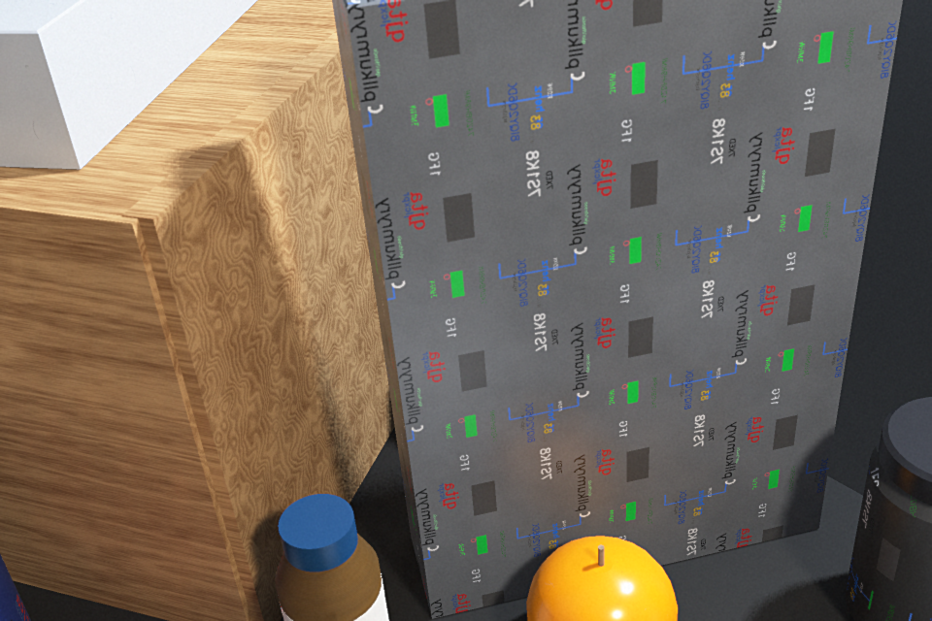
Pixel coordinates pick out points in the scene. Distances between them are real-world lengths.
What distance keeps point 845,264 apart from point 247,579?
290mm

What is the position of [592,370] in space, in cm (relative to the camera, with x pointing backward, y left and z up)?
(-44.3, -5.2, -2.4)

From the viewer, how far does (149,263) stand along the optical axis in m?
0.386

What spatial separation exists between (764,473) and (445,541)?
0.497ft

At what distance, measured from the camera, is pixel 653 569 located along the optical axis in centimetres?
45.3

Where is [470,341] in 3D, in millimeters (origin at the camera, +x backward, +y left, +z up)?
(-421, -2, -12)

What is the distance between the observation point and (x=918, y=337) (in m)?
1.869

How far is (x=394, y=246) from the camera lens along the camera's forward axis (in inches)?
15.35

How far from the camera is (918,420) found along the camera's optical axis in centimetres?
43.7

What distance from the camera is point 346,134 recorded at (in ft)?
1.672

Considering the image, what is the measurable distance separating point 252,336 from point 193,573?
11.8 cm

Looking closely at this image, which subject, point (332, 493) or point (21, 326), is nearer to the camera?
point (21, 326)

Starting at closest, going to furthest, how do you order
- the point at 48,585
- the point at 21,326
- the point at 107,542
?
the point at 21,326 → the point at 107,542 → the point at 48,585

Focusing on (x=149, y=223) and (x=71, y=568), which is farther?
(x=71, y=568)

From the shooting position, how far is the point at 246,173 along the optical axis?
0.429m

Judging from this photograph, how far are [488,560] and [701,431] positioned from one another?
112 millimetres

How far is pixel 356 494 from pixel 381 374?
0.066 metres

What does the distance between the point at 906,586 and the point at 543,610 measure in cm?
14.8

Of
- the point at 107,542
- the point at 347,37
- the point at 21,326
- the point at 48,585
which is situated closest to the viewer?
the point at 347,37

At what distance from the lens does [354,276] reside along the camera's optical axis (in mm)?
540

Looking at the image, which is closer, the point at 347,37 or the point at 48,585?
the point at 347,37

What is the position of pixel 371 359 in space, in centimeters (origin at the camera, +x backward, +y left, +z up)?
(-57.4, 5.0, -2.6)

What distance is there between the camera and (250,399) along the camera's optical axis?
45.6 cm
